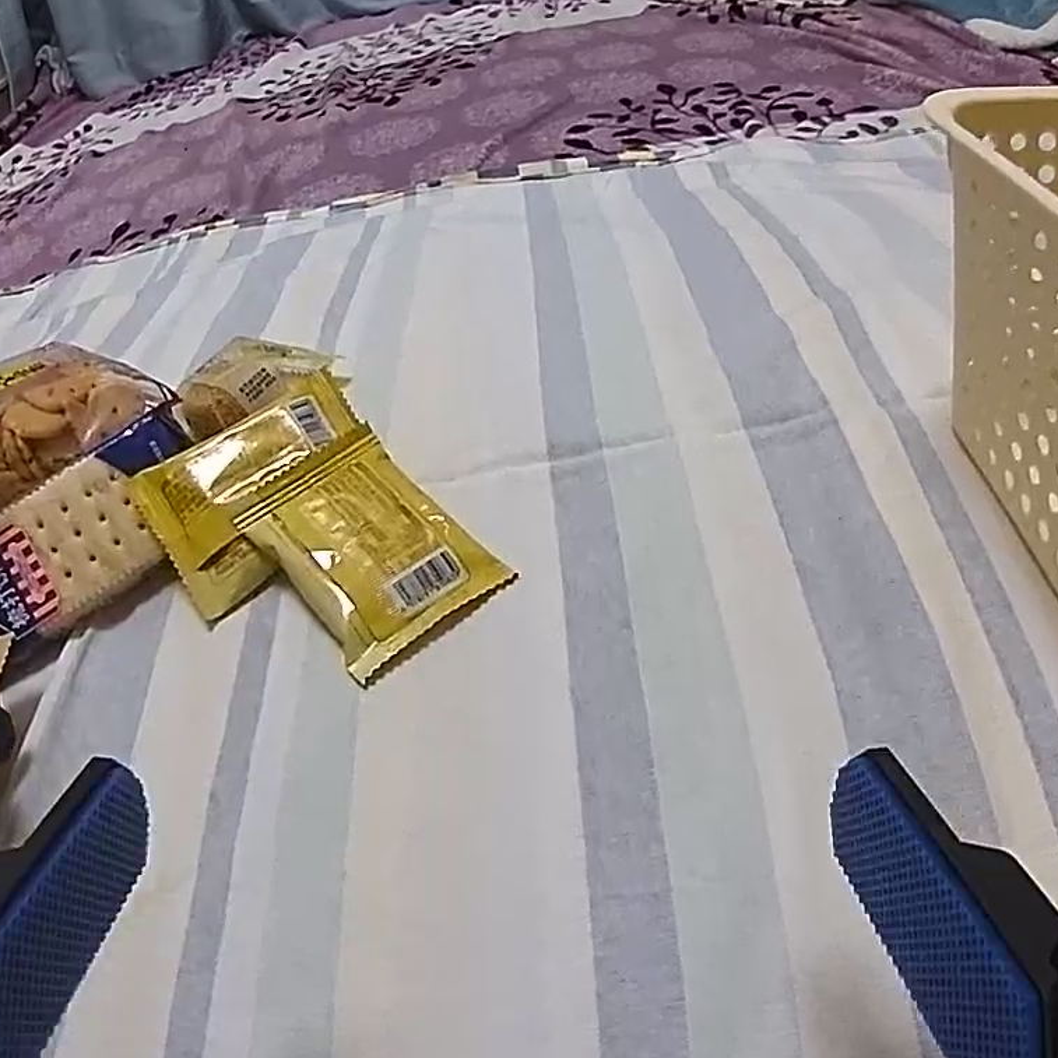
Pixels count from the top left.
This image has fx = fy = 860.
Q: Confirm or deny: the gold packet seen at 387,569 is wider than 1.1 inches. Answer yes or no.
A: Yes.
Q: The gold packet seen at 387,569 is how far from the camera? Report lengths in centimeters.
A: 24 centimeters.
